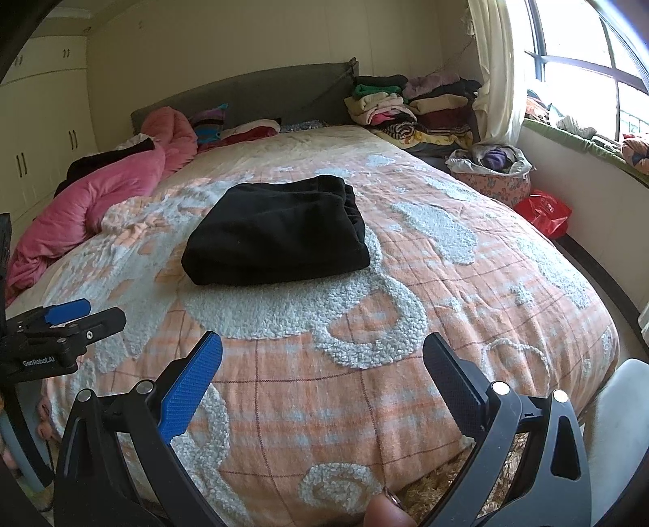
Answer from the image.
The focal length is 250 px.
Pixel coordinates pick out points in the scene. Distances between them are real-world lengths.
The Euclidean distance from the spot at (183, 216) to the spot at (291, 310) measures 38 cm.
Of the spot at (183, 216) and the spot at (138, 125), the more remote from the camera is the spot at (138, 125).
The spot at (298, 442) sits 14 cm from the camera.
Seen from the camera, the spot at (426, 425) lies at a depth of 13 cm.
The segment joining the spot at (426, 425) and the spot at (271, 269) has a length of 20 cm.
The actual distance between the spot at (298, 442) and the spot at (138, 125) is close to 269 cm.
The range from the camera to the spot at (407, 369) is 17 cm.
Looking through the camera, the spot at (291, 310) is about 23 cm away.
